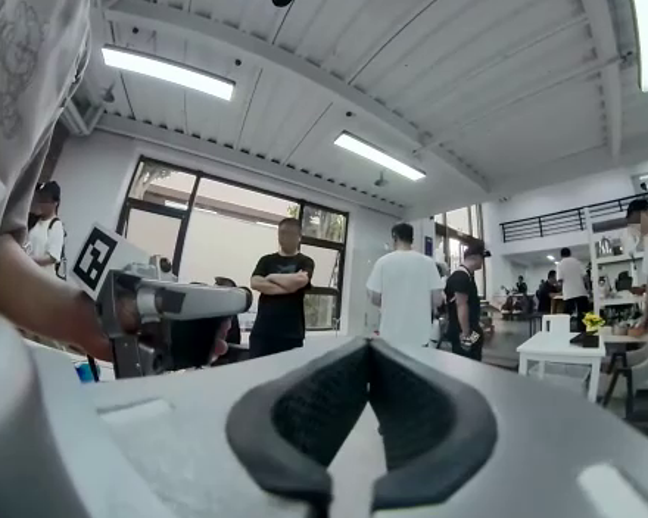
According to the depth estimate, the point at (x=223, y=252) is 3.33 m from the camera.
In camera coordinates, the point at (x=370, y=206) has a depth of 4.12 m.
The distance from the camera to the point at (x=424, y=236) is 4.89 m.
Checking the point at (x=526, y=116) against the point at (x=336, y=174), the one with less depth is the point at (x=526, y=116).
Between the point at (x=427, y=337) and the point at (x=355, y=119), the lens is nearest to the point at (x=427, y=337).
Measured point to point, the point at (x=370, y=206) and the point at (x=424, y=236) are 1.76 m apart.
